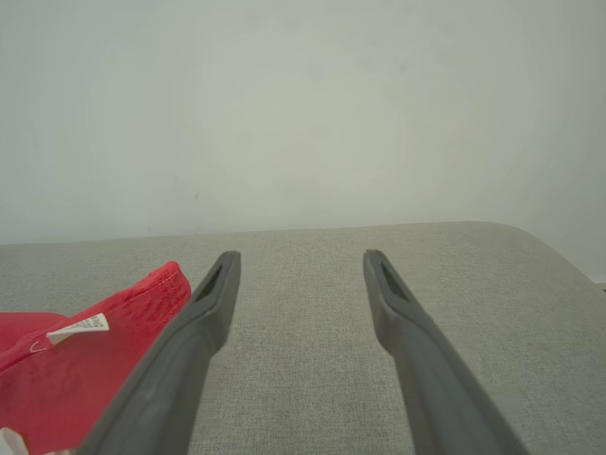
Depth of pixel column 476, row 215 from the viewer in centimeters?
approx. 61.0 cm

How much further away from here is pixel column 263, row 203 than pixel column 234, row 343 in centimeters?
approx. 33.7 cm

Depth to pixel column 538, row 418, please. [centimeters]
approx. 19.9 cm

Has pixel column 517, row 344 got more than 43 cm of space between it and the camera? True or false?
false

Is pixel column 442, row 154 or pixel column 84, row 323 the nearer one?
pixel column 84, row 323

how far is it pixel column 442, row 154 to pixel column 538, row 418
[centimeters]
approx. 44.9 cm

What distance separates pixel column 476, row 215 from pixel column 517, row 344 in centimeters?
approx. 41.6 cm

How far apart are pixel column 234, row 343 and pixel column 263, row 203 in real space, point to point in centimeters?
approx. 36.7 cm

